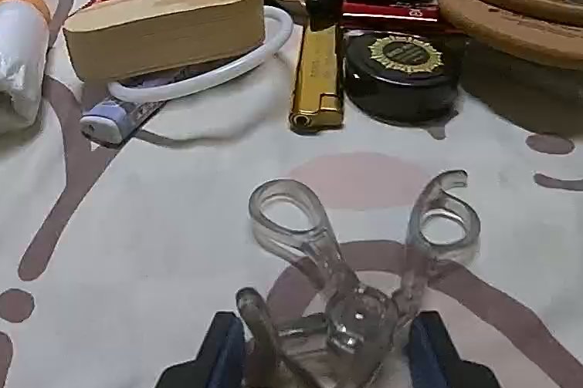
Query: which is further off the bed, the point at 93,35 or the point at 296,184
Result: The point at 93,35.
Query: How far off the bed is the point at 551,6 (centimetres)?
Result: 4.2cm.
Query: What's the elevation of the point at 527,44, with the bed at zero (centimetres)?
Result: 3.4cm.
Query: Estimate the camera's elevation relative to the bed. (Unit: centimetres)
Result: 11.3cm.
